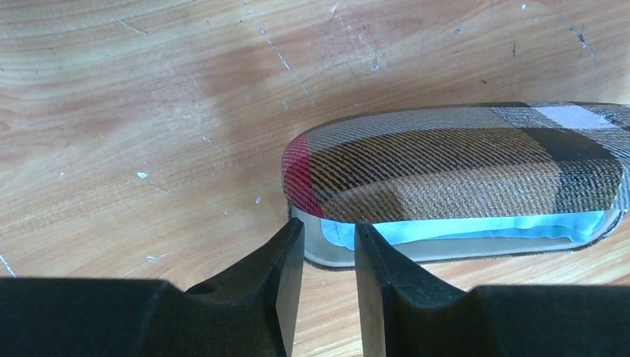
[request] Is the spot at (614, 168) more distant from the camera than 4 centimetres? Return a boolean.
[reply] true
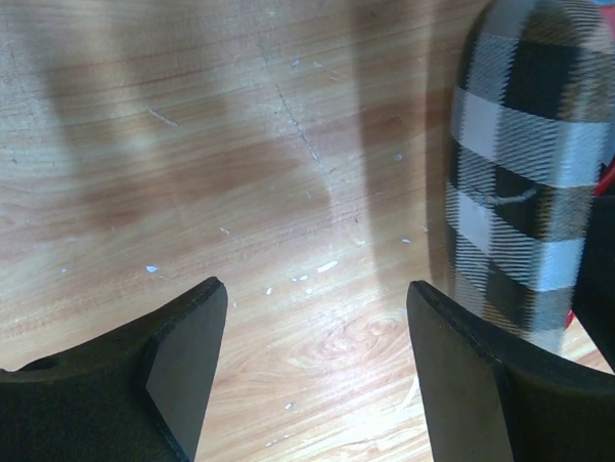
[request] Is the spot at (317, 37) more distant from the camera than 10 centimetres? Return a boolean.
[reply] true
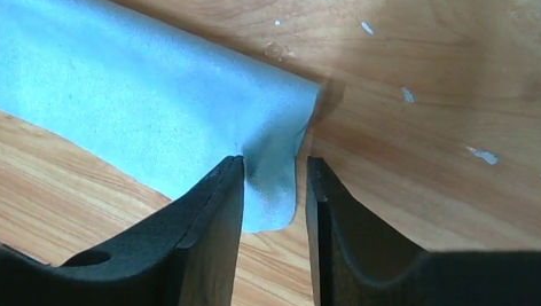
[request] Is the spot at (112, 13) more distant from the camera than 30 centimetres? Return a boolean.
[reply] false
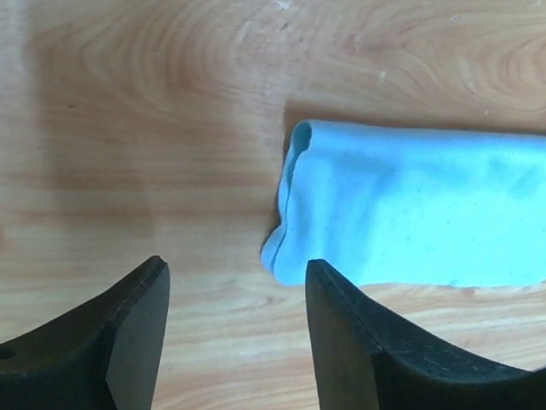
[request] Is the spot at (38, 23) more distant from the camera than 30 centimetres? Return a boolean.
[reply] false
